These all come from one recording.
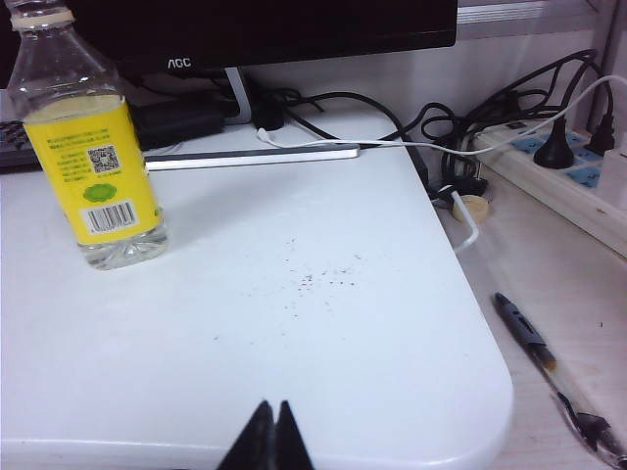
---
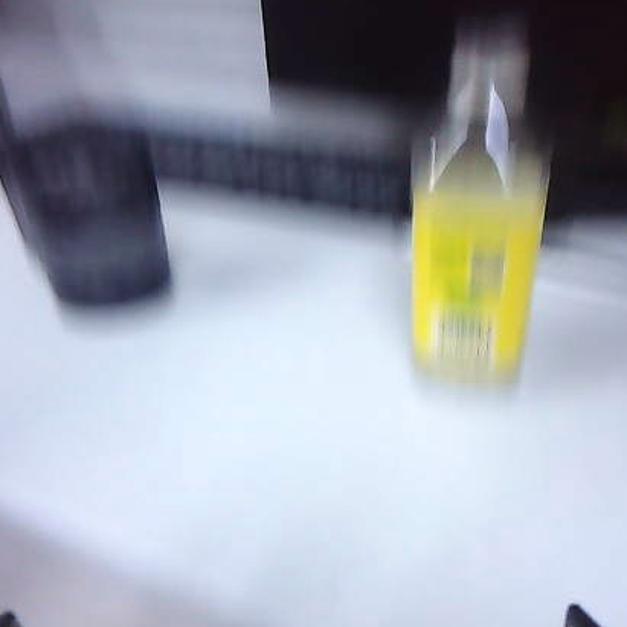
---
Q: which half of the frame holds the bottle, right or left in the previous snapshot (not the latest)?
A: left
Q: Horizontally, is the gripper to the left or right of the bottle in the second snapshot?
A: left
